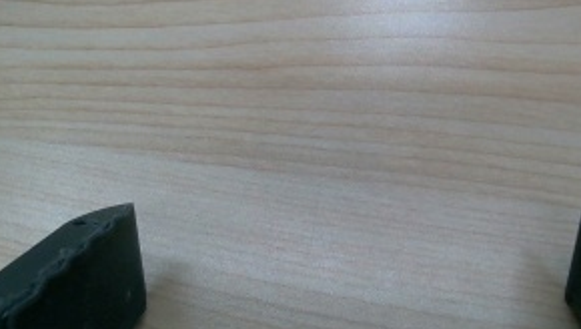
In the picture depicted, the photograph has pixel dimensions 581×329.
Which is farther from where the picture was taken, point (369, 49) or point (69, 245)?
point (369, 49)

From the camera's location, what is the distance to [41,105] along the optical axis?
0.414ft

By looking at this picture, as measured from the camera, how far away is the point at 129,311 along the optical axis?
0.083m

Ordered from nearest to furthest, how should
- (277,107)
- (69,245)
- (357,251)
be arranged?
1. (69,245)
2. (357,251)
3. (277,107)

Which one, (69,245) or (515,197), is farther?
(515,197)

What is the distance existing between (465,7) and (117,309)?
0.129 metres

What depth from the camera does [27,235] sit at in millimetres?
106

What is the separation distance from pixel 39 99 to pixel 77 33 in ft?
0.084

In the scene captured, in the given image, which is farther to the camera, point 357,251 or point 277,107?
point 277,107

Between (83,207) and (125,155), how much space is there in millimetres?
17

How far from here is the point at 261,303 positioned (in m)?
0.094

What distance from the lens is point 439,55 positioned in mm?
127

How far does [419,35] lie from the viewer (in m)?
0.132

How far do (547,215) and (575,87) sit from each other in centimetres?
4.3

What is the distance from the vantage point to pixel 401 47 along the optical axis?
0.130 metres

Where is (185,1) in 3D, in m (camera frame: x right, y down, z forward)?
(-0.033, -0.052, 0.145)

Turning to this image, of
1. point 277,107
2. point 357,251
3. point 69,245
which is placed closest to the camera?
point 69,245

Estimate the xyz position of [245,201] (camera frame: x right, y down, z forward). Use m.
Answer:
(-0.011, 0.009, 0.107)

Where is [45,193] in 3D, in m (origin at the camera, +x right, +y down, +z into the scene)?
(-0.061, 0.007, 0.112)

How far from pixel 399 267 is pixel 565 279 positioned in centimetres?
3.7

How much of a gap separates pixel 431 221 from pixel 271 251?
3.9 centimetres

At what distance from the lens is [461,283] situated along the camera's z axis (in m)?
0.093

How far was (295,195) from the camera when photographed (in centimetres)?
10.7
